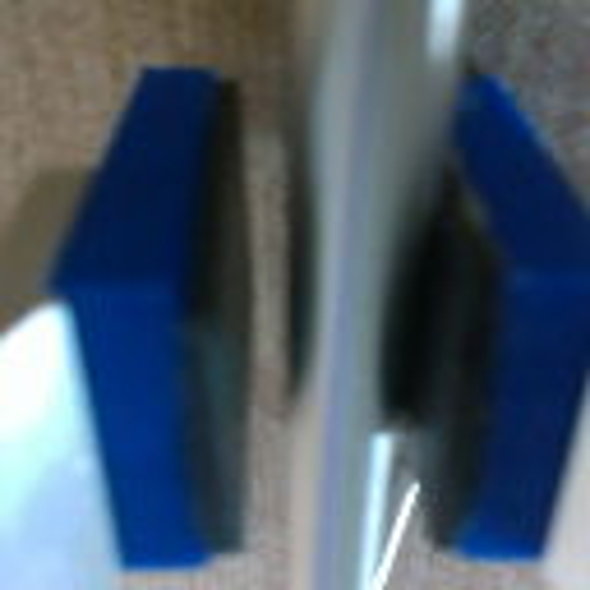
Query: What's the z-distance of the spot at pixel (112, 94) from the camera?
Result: 8.1 centimetres
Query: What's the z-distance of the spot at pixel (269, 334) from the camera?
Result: 9.8 centimetres
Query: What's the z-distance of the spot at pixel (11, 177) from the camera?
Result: 9.6 centimetres
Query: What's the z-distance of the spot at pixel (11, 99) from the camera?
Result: 8.6 centimetres
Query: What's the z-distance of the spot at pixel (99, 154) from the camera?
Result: 8.7 centimetres
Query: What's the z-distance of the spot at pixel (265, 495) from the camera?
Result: 12.7 centimetres
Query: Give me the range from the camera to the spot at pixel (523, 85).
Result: 7.5 centimetres
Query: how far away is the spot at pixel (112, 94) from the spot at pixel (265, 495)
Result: 7.4 centimetres
